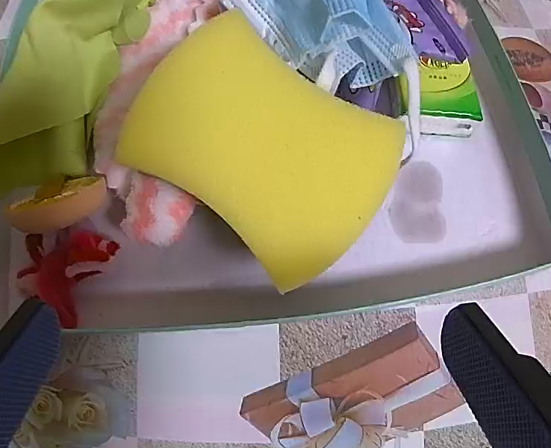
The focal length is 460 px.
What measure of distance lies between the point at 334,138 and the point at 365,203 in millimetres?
25

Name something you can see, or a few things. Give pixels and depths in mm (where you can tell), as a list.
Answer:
- yellow sponge [261,143]: 156 mm
- tissue pack [440,69]
- teal tray [515,84]: 226 mm
- green cloth [60,76]: 200 mm

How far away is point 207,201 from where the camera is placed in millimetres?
164

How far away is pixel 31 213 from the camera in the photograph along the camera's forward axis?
0.182m

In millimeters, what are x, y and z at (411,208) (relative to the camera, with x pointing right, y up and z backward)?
(70, 7, -229)

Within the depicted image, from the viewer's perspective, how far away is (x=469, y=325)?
9.6 centimetres

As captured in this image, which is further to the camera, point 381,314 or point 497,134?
point 497,134

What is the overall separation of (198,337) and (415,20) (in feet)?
0.601

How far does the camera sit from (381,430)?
0.640ft

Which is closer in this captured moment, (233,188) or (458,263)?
(233,188)

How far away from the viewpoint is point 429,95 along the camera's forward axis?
0.734ft

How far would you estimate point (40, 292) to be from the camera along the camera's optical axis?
192 millimetres

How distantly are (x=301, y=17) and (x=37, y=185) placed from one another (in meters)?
0.162

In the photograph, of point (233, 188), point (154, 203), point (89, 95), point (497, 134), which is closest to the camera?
point (233, 188)

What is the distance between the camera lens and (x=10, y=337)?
83mm

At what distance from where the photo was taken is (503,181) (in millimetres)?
234

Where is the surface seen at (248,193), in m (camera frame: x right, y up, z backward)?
(-0.009, 0.011, -0.158)

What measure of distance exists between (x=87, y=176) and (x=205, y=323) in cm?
9.7
